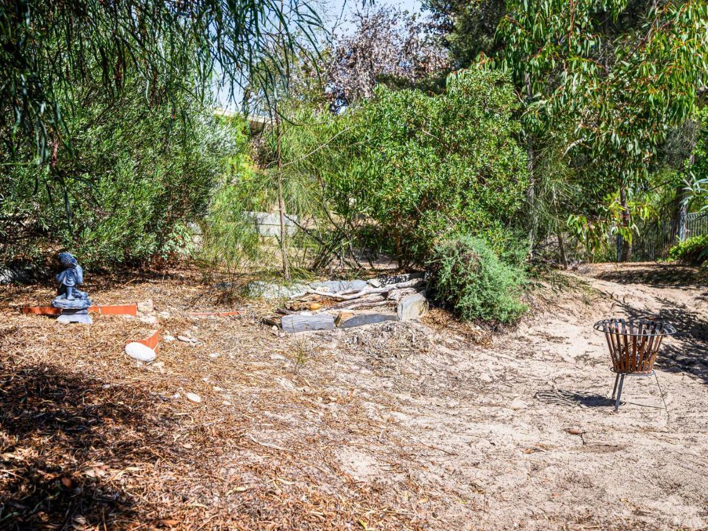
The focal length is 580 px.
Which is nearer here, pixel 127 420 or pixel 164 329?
pixel 127 420

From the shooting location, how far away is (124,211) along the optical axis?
5640 mm

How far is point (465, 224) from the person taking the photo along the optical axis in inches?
285

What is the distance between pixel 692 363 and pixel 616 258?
8350 mm

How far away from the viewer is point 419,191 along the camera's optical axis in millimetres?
7022

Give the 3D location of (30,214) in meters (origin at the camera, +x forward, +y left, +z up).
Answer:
(5.26, 2.98, 0.47)

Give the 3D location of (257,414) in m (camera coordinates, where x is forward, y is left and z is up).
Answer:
(3.60, 0.61, -0.93)

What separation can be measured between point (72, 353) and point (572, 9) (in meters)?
7.54

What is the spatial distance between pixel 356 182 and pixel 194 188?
203cm

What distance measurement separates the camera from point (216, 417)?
3368 mm

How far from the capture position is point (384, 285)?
23.2 feet

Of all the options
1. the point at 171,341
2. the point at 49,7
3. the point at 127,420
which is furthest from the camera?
the point at 171,341

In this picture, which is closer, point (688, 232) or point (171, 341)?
point (171, 341)

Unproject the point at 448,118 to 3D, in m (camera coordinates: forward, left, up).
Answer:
(7.51, -1.23, 1.92)

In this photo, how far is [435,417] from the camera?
14.4 ft

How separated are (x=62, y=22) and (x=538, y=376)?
199 inches

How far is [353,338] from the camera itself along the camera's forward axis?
5.88m

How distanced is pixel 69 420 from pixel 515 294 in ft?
18.8

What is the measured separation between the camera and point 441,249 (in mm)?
6819

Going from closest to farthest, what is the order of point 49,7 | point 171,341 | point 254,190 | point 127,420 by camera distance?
point 49,7, point 127,420, point 171,341, point 254,190

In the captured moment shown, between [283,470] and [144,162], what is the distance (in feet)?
14.1

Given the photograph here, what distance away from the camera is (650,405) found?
16.4 feet

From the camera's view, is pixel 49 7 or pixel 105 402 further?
pixel 105 402
